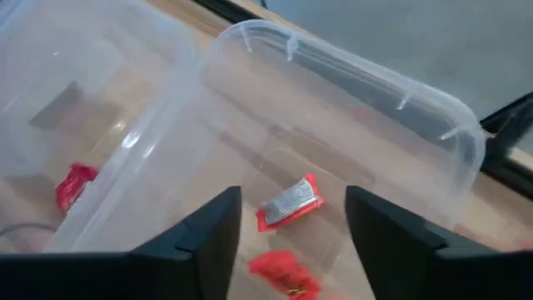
From the current fingertip position, the red candy at <279, 271> is reached by moving 0.3 cm to the left, 16.3 cm down and 12.6 cm forward.
Measured from the camera, the silver-and-red candy at <290, 202> is 30.7 cm away.
The up/down offset of the silver-and-red candy at <290, 202> from the tool axis, in the tool frame, is 10.8 cm down.
